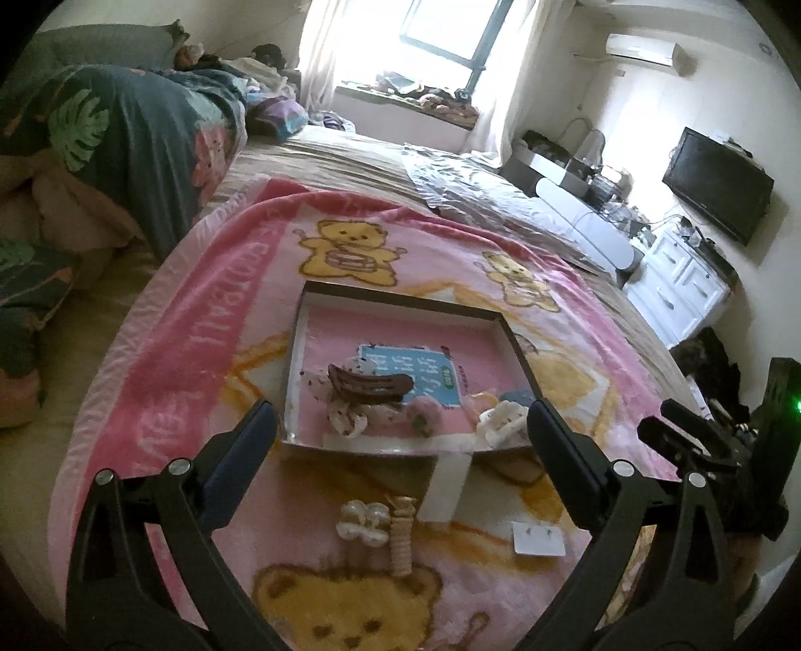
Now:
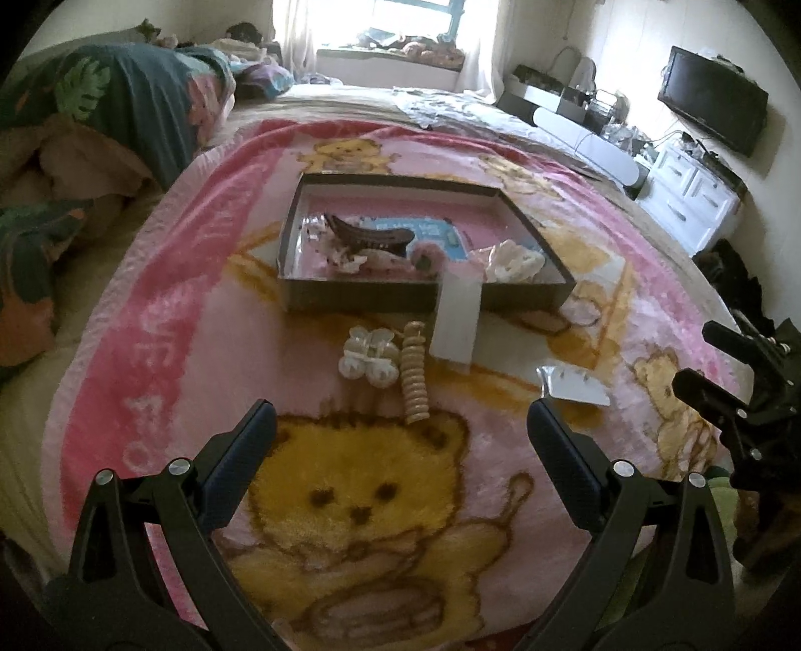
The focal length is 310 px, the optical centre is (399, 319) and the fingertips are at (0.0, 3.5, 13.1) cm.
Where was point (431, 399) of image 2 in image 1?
[414, 556]
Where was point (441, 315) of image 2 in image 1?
[431, 488]
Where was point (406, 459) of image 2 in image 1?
[390, 601]
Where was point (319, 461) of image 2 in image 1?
[319, 605]
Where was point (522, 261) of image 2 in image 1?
[512, 421]
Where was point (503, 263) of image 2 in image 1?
[494, 424]
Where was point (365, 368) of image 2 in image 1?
[360, 533]
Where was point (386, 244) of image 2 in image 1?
[384, 396]
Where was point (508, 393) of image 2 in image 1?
[480, 548]
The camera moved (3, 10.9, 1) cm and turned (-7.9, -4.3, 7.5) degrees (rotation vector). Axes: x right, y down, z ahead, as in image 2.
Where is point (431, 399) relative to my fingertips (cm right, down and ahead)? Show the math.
Same point in image 1: (414, 556)
Lens distortion: too large to triangulate
Depth ≈ 22.0 cm
Right of the camera = (x − centre x) × depth / focal length = (431 − 399) × 22.0 / 310 = 2.3 cm
Down from the camera = (y − centre y) × depth / focal length = (399 − 319) × 22.0 / 310 = 5.7 cm
Offset = (right, down, depth) − fingertips = (2.3, 5.7, 22.0) − (0.0, 3.5, 13.1) = (2.3, 2.2, 8.9) cm
If I closed now, would that point be between the fingertips? no
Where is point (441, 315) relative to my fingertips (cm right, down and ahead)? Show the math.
Same point in image 1: (431, 488)
Lens distortion: too large to triangulate
Depth ≈ 24.0 cm
Right of the camera = (x − centre x) × depth / focal length = (441 − 399) × 24.0 / 310 = 3.3 cm
Down from the camera = (y − centre y) × depth / focal length = (315 − 319) × 24.0 / 310 = -0.3 cm
Offset = (right, down, depth) − fingertips = (3.3, -0.3, 24.0) − (0.0, 3.5, 13.1) = (3.3, -3.8, 10.9) cm
If I closed now, would that point be between the fingertips? no
